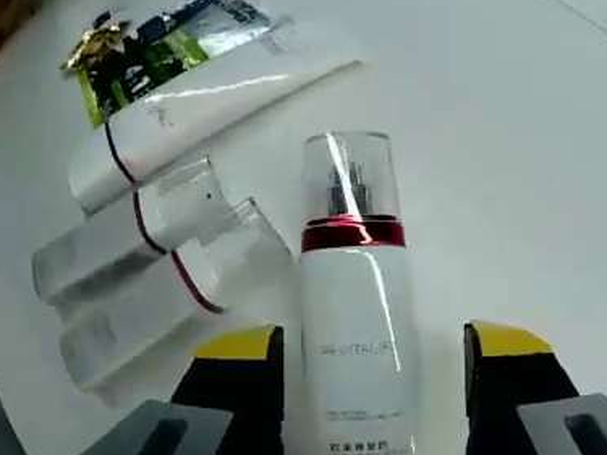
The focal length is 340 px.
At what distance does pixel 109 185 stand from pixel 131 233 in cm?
4.0

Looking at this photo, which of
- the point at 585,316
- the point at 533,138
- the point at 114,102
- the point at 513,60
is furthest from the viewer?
the point at 114,102

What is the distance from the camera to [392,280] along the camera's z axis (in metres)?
0.11

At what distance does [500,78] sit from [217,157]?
18.2 centimetres

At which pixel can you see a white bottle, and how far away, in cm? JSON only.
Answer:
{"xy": [355, 378], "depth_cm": 9.7}

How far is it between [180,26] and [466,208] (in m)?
0.25

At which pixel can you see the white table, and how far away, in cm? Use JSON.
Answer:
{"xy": [557, 159], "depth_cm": 15.3}

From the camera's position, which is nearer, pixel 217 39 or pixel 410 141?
pixel 410 141

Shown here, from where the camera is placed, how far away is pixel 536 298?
0.13 metres

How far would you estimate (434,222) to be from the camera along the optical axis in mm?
153

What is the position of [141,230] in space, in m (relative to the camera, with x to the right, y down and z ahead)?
(-0.072, 0.004, 0.140)

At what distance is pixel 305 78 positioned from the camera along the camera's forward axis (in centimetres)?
18.8

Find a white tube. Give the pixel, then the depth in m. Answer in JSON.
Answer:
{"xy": [209, 102], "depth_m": 0.172}

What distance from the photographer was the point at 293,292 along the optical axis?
0.15m

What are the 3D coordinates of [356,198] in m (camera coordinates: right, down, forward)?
(0.019, -0.010, 0.120)

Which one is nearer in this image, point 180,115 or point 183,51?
point 180,115

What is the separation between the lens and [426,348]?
0.13 metres

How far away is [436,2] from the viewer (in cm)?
21.1

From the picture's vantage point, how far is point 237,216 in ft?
0.47

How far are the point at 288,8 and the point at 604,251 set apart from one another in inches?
10.69
